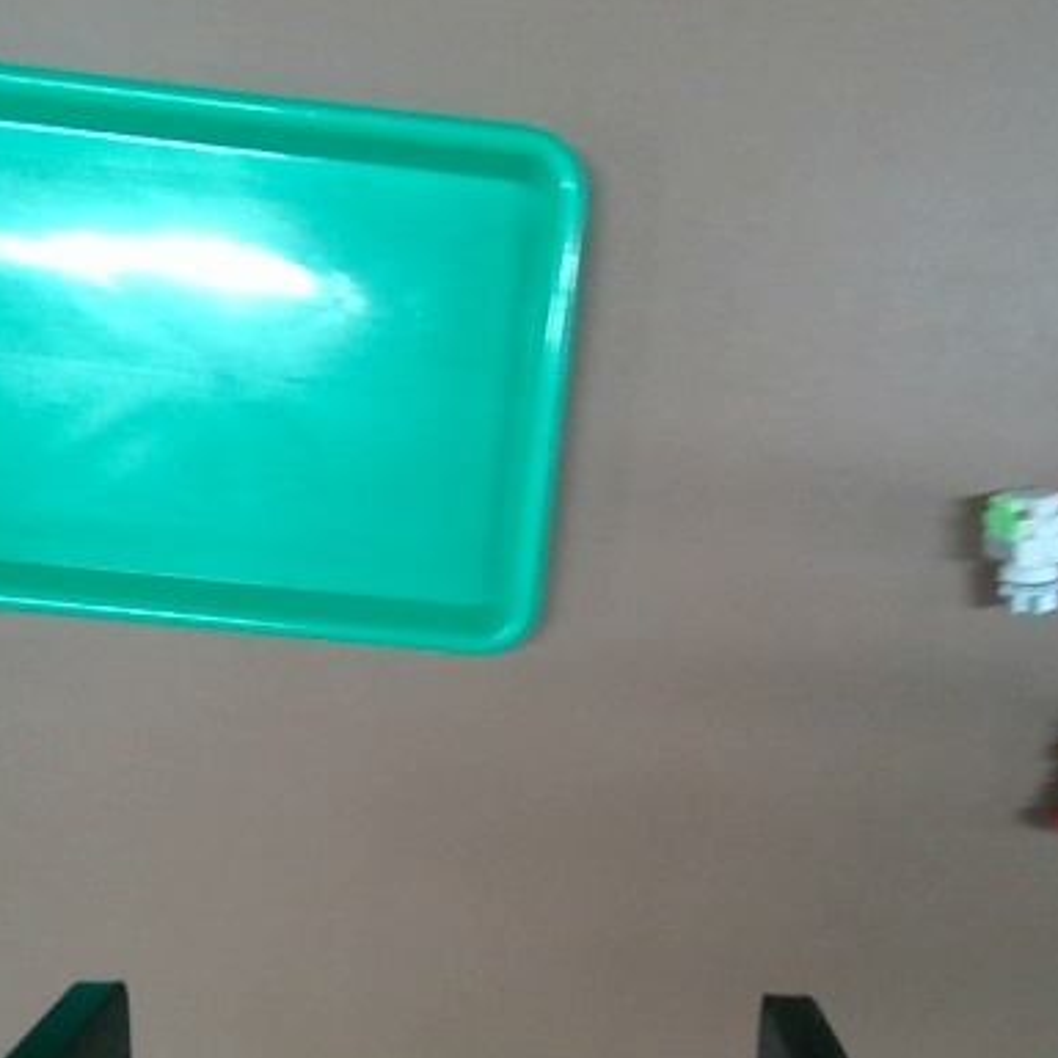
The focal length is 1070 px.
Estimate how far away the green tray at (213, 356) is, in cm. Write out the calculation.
True span ~ 24.9 cm
Opposite edges: (168, 621), (221, 95)
Span in the image = sqrt((221 - 168)**2 + (621 - 95)**2) = 529 px
Depth = focal length * true span / span in the image = 1070 * 24.9 / 529 = 50.4 cm
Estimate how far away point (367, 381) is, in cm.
53.7
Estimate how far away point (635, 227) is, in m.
0.523
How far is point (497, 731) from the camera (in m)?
0.590
